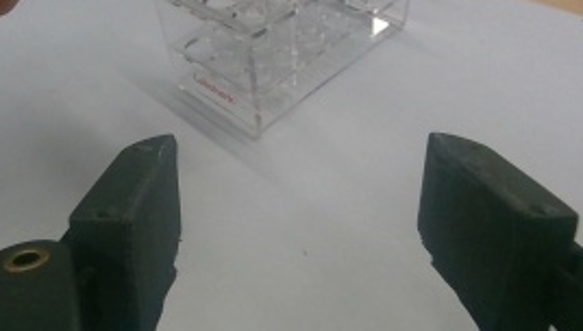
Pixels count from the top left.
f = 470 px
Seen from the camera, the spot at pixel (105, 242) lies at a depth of 7 centimeters.
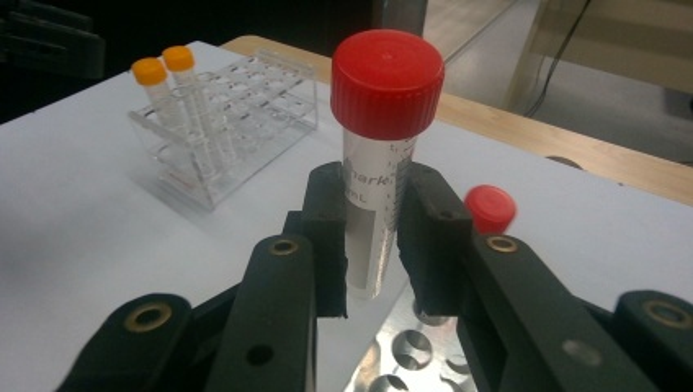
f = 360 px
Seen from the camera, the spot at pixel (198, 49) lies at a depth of 55 centimeters.
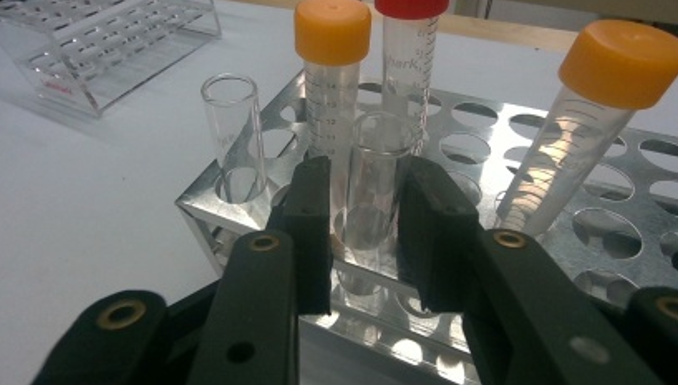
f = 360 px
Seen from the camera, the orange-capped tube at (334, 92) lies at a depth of 10 centimeters.
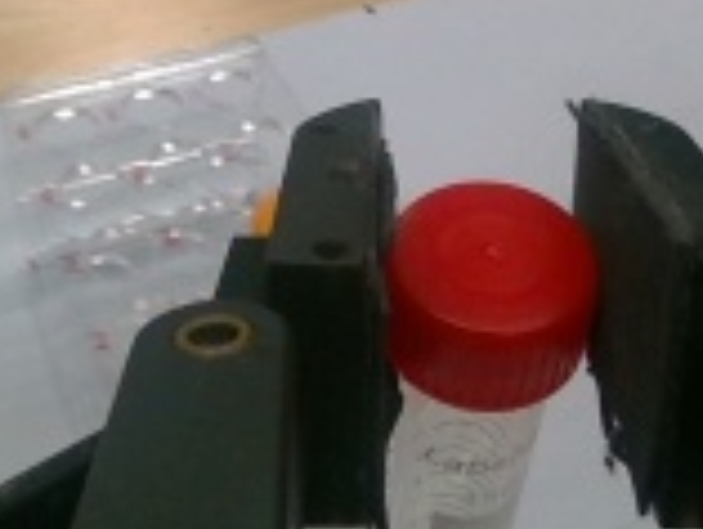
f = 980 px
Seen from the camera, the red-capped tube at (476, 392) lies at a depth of 10 centimeters.
